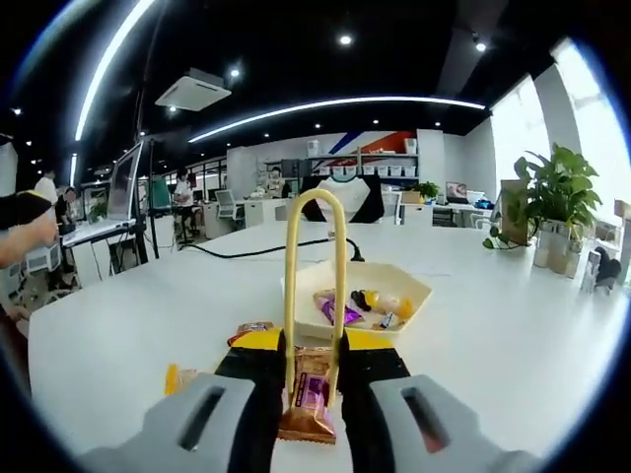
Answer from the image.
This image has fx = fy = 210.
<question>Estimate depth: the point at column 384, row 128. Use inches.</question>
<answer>~180.7 in</answer>
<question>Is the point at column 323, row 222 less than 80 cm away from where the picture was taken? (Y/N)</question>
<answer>N</answer>
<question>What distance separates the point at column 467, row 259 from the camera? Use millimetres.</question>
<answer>~420 mm</answer>
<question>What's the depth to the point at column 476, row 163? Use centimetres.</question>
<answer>~327.6 cm</answer>
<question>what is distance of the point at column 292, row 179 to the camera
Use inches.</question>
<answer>~158.1 in</answer>
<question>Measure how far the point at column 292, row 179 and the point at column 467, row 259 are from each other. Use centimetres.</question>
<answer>~386.6 cm</answer>
